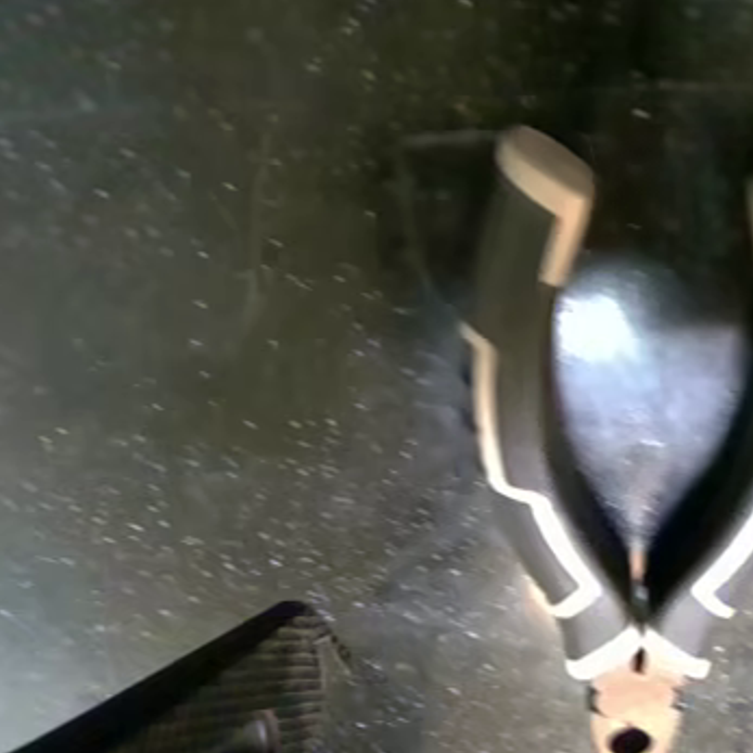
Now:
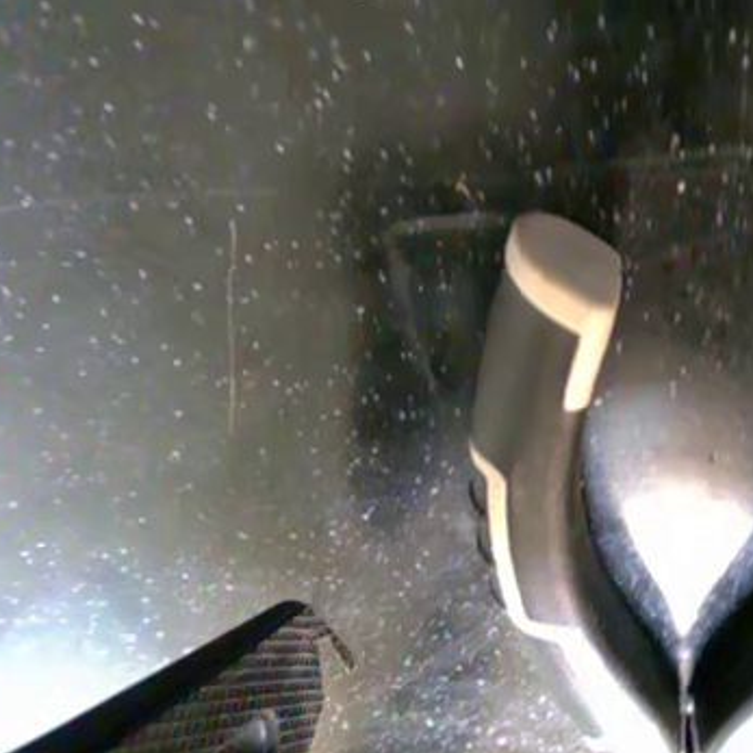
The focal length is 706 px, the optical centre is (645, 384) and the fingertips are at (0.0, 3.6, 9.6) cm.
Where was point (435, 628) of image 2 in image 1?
[416, 516]
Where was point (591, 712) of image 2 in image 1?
[558, 566]
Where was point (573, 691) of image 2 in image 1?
[541, 550]
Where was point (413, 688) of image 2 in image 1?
[394, 579]
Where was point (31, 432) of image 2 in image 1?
[66, 321]
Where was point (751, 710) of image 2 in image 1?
[694, 578]
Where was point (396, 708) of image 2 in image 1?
[377, 600]
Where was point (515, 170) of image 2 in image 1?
[506, 95]
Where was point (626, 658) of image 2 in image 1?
[587, 533]
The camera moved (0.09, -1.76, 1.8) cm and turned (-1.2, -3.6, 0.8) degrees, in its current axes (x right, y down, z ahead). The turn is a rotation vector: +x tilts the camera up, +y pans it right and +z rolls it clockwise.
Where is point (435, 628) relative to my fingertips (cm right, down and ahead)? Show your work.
In image 1: (416, 516)
Lens distortion: small
Corrected for the turn = (416, 516) rotated by (1.2, 3.6, -0.8) degrees = (467, 501)
Shift in y = 501 - 628 = -127 px
Pixels from centre = 501 - 384 = 117 px
Depth = (focal length * move down - pixels from centre * move ahead) / shift = (706 * (-1.76) - 117 * 1.8) / (-127) = (-1242.56 - 210.6) / (-127) = -1453.16 / (-127) = 11.4 cm
Right of the camera = (x - centre x) * depth / focal length = (435 - 645) * 11.4 / 706 = -3.4 cm
Down from the camera = (y - centre y) * depth / focal length = (628 - 384) * 11.4 / 706 = 3.9 cm
From the fingertips = (right, down, depth) - fingertips = (-3.4, 3.9, 11.4) - (0.0, 3.6, 9.6) = (-3.4, 0.3, 1.8) cm
Would closing now pinch that exact spot? maybe
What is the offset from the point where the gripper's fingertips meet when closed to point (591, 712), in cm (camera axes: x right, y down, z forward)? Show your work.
In image 1: (558, 566)
Lens distortion: small
Corrected for the turn = (558, 566) rotated by (1.2, 3.6, -0.8) degrees = (605, 550)
Shift in y = 550 - 712 = -162 px
Pixels from centre = 550 - 384 = 166 px
Depth = (focal length * move down - pixels from centre * move ahead) / shift = (706 * (-1.76) - 166 * 1.8) / (-162) = (-1242.56 - 298.8) / (-162) = -1541.36 / (-162) = 9.5 cm
Right of the camera = (x - centre x) * depth / focal length = (591 - 645) * 9.5 / 706 = -0.7 cm
Down from the camera = (y - centre y) * depth / focal length = (712 - 384) * 9.5 / 706 = 4.4 cm
From the fingertips = (right, down, depth) - fingertips = (-0.7, 4.4, 9.5) - (0.0, 3.6, 9.6) = (-0.7, 0.8, -0.1) cm
Would closing now pinch that exact spot? yes
